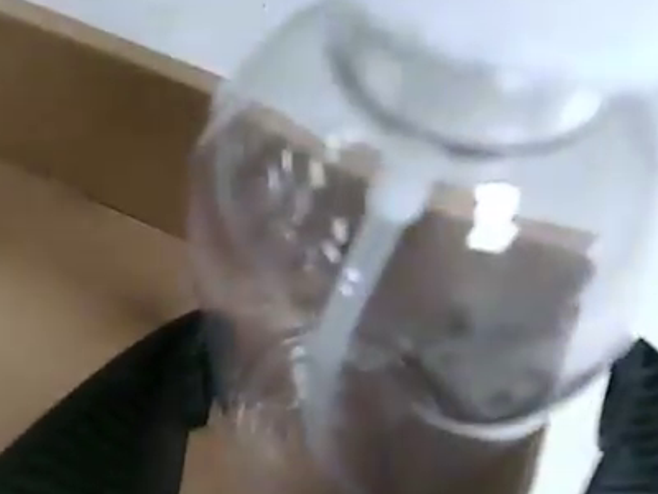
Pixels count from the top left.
Pixel 12,32 has a depth from the camera of 15 cm.
Seen from the camera, pixel 91,201 lies at a depth of 19 cm.
Measured from the camera, pixel 134,28 is 22 cm away.
As the crow flies, pixel 12,32 to pixel 91,201 is 5 cm.
Measured from the camera, pixel 137,277 is 18 cm away.
Straight-line distance, pixel 137,277 to pixel 134,28: 8 cm.
Relative to the camera, pixel 135,181 sits at a depth of 18 cm.
The camera sees pixel 89,177 at a depth of 18 cm.
